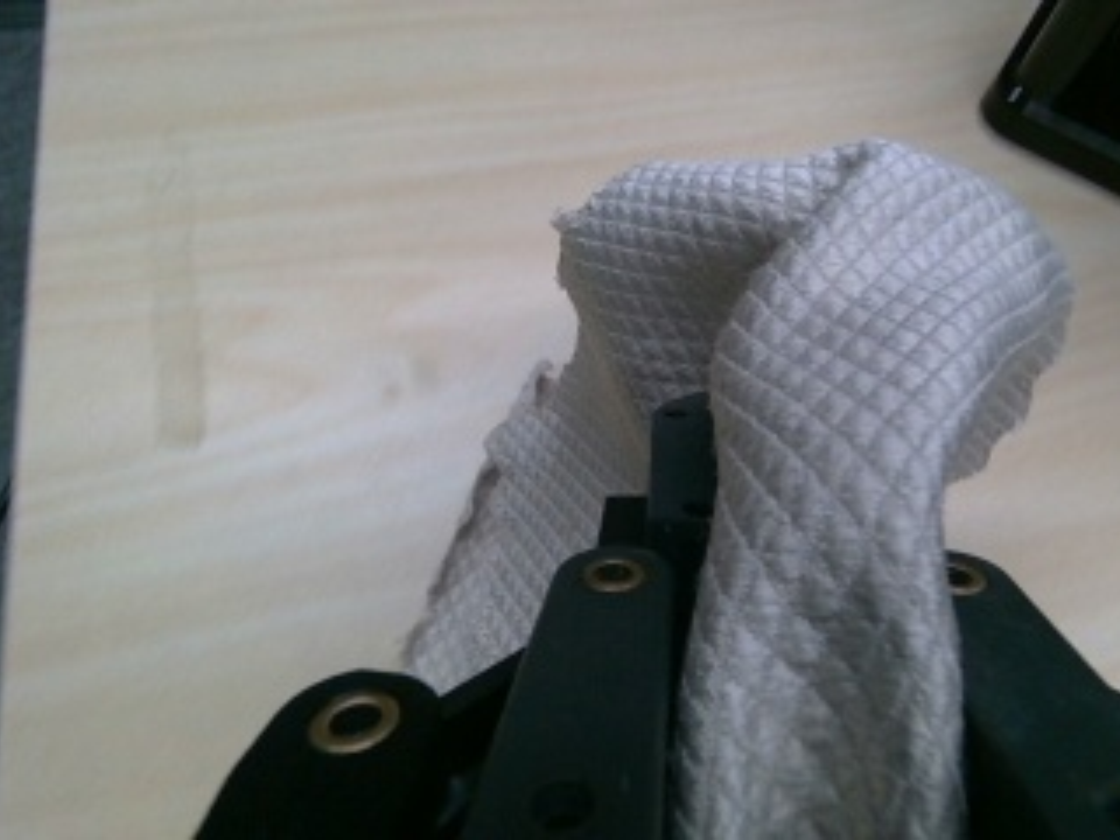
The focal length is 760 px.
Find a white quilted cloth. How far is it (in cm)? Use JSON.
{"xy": [831, 288], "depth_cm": 8.0}
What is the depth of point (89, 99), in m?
0.20
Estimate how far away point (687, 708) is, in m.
0.07
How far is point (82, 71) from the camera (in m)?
0.20
